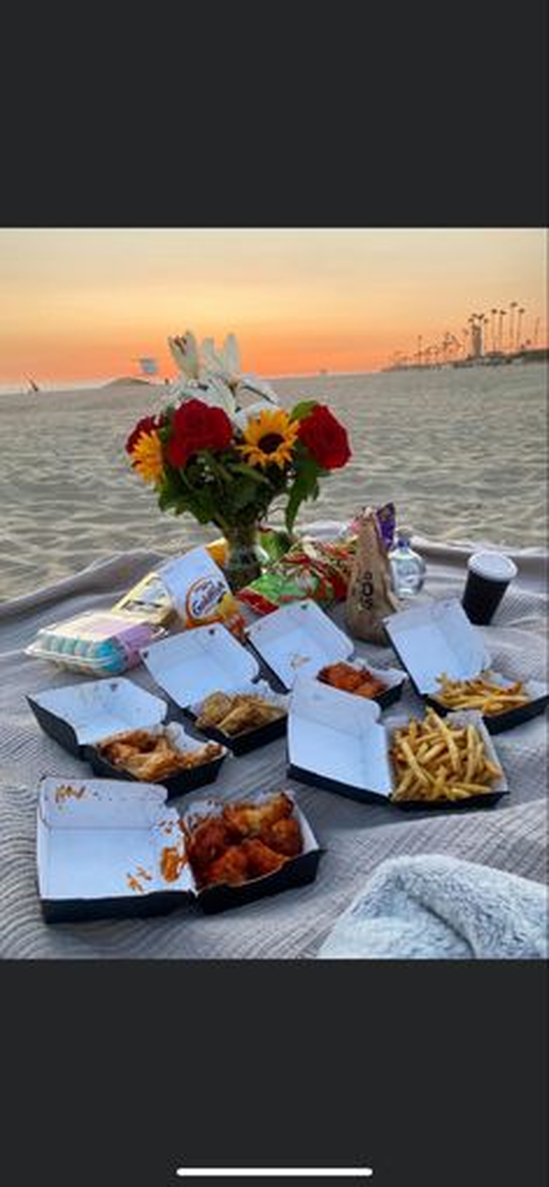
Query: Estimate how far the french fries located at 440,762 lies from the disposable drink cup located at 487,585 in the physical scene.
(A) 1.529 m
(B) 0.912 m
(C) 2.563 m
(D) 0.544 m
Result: (D) 0.544 m
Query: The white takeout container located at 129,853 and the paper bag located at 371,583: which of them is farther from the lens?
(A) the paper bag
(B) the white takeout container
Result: (A) the paper bag
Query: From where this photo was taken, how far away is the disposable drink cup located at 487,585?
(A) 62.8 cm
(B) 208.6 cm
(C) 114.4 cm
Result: (B) 208.6 cm
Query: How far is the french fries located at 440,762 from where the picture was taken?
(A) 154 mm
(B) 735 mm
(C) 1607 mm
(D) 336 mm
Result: (C) 1607 mm
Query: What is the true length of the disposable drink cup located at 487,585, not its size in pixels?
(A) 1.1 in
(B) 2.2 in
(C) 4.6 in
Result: (C) 4.6 in
